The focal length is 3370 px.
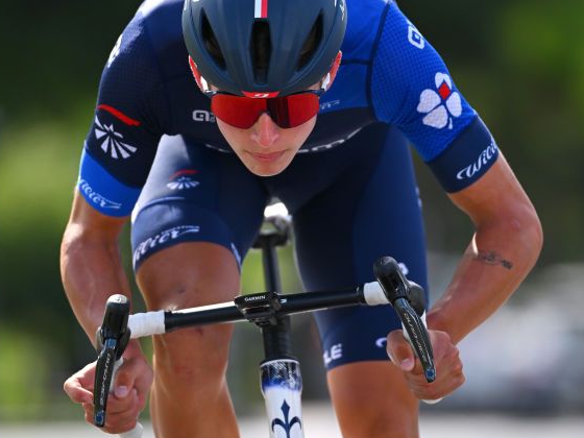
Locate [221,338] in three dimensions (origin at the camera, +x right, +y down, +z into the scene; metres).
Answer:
(-0.19, 0.33, 9.25)

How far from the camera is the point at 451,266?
70245 millimetres

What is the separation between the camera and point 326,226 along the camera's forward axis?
1037 centimetres

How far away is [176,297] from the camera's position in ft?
30.5

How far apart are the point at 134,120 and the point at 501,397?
153 feet

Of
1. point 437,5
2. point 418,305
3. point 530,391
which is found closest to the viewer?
point 418,305

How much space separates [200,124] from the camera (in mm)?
9297

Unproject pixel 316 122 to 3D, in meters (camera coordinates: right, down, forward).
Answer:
(0.07, -0.26, 9.14)

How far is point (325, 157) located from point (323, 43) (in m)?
1.90

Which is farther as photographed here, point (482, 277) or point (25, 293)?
point (25, 293)

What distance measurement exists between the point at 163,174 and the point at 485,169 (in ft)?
4.41

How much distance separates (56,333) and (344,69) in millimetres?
52889

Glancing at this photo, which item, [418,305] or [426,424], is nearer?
[418,305]

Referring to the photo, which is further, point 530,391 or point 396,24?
point 530,391

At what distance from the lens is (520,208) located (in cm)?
912

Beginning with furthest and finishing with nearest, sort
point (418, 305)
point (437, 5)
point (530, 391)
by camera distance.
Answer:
point (530, 391)
point (437, 5)
point (418, 305)

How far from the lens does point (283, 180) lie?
401 inches

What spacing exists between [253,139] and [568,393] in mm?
46457

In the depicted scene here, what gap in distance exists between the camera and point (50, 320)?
6196 centimetres

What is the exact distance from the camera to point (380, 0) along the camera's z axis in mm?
9348

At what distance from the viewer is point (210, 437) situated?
914cm

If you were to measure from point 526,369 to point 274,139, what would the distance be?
46.8 metres

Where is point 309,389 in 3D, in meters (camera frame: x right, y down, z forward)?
(0.35, 3.46, 68.33)
